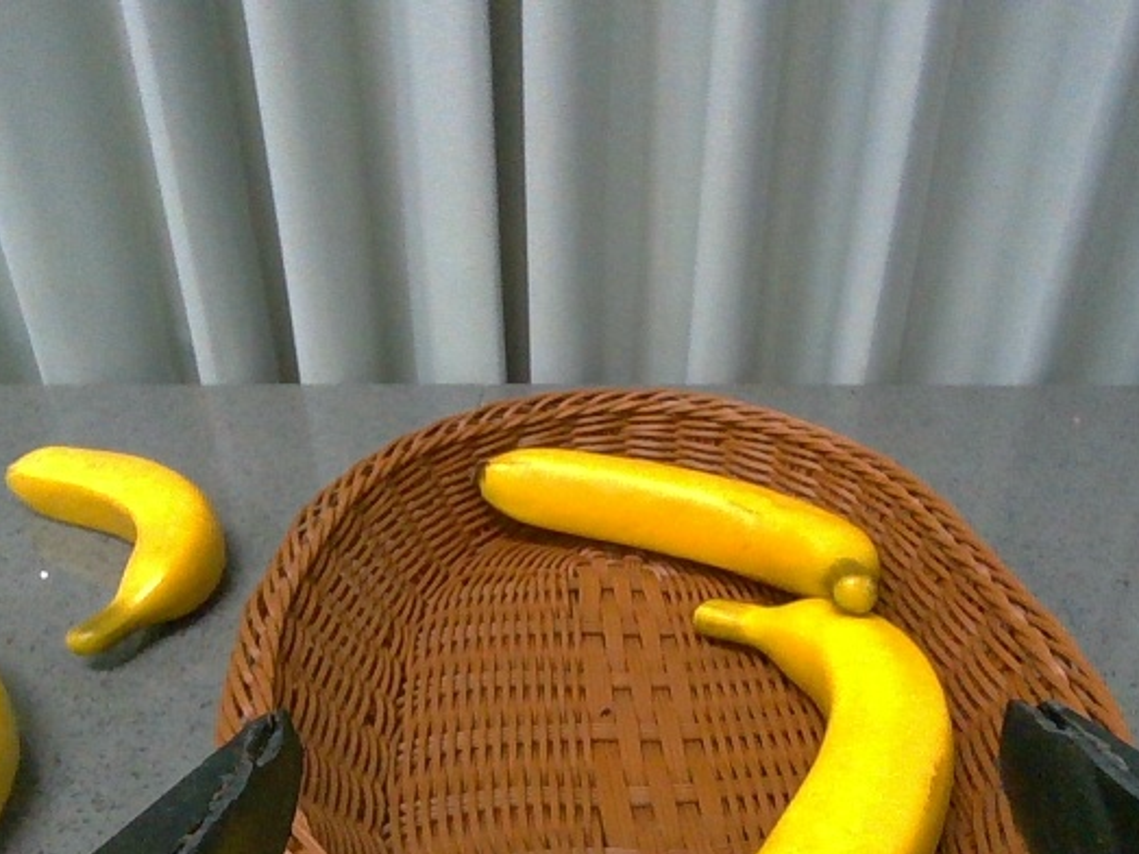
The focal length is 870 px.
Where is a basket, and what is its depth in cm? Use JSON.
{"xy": [549, 774], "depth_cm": 29.2}
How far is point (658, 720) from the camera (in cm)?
31.5
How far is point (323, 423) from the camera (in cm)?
57.6
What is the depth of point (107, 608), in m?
0.356
